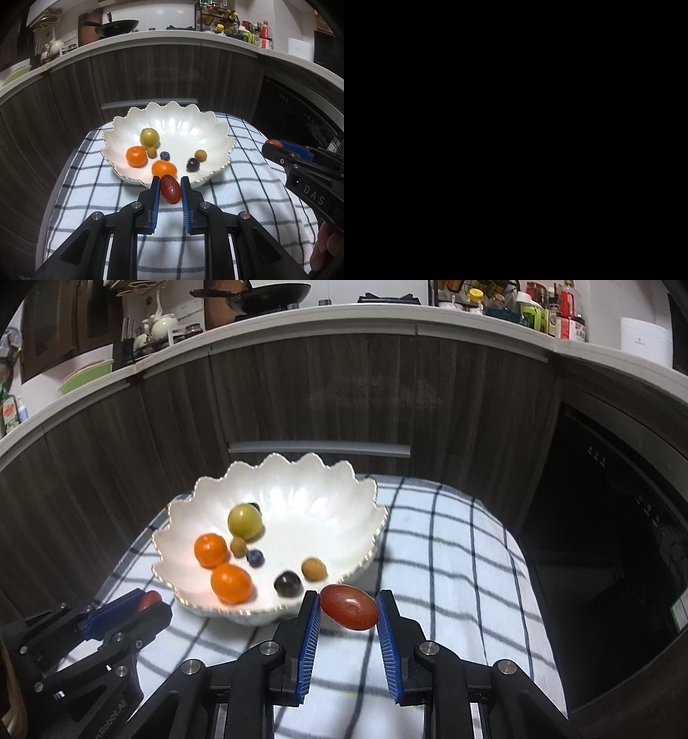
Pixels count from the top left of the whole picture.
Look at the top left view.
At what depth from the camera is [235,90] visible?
0.670 meters

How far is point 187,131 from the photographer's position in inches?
14.43

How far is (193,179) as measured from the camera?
0.244 metres

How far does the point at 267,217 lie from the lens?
17.3 cm

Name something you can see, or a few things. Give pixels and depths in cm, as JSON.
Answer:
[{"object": "scalloped white bowl", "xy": [193, 120], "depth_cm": 36.3}]

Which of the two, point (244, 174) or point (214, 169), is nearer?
point (214, 169)

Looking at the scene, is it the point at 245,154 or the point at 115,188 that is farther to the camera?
the point at 245,154

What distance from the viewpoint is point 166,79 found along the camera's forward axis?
636 mm

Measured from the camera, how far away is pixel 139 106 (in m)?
0.725

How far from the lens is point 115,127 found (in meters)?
0.301

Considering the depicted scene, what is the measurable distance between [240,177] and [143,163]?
212mm

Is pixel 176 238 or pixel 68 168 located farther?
pixel 68 168

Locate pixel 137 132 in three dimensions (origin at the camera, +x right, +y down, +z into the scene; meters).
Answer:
(-0.089, -0.038, 0.350)

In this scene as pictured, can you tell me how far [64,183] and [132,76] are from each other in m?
0.599

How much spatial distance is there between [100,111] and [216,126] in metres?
0.711

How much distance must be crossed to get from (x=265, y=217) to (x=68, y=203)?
1.292 ft

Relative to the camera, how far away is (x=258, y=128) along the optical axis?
2.320ft

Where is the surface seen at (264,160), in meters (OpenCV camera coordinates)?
(0.243, 0.036, 0.274)
